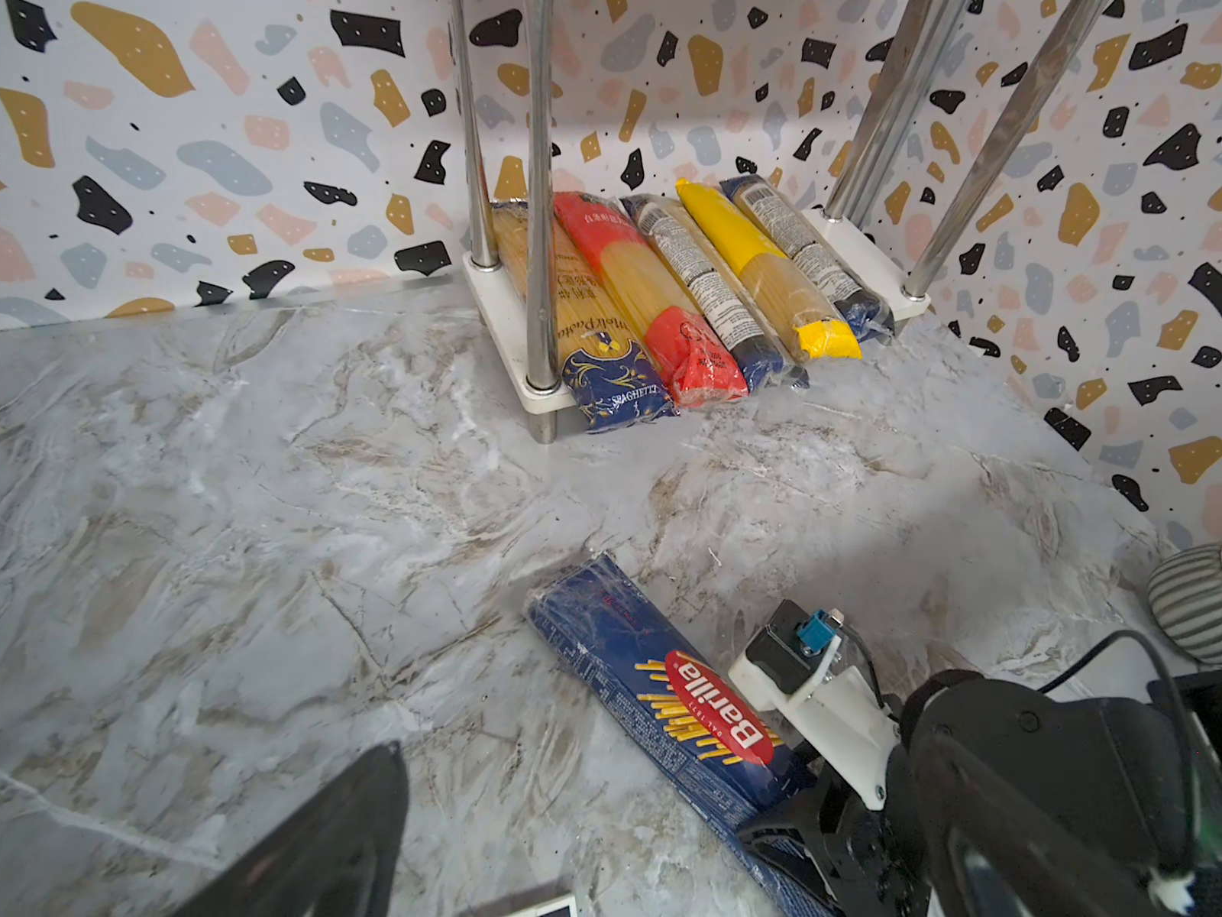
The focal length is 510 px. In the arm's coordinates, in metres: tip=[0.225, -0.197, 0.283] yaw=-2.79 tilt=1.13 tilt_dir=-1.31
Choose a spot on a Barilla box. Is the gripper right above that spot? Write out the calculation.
Barilla box: at (696, 727)
Going straight down, the gripper lands at: (572, 874)
Gap right in the picture ≈ 0.064 m
Gap up in the picture ≈ 0.065 m
Picture right, in the arm's axes = (cos(yaw), sin(yaw)) = (cos(-2.79), sin(-2.79)) = (-0.939, -0.344)
Picture up, in the arm's axes = (-sin(yaw), cos(yaw)) = (0.344, -0.939)
Move = gap right · picture right + gap up · picture up = 0.064 · (-0.939, -0.344) + 0.065 · (0.344, -0.939) = (-0.038, -0.083) m
New position = tip + move = (0.225, -0.197) + (-0.038, -0.083) = (0.187, -0.280) m
Distance to move = √((-0.038)² + (-0.083)²) = 0.091 m
Lined up (within 0.02 m)? 0.091 ≥ 0.02, so no
